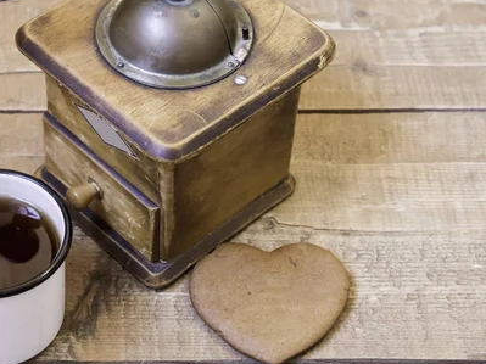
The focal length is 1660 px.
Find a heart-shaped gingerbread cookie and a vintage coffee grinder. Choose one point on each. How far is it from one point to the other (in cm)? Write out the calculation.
Heart-shaped gingerbread cookie: at (269, 297), depth ≈ 86.0 cm
Vintage coffee grinder: at (163, 95), depth ≈ 82.0 cm
Offset across the image ≈ 11.8 cm
Depth offset = 86.0 - 82.0 = 4.0 cm
Total distance = √(offset across the image² + depth offset²) = √(11.8² + 4.0²) = 12.5 cm
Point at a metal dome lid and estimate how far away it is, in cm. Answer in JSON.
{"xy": [173, 33], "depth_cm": 82.2}
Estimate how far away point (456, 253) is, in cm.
88.7
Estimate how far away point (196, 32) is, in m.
0.824
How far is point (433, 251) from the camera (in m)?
0.888
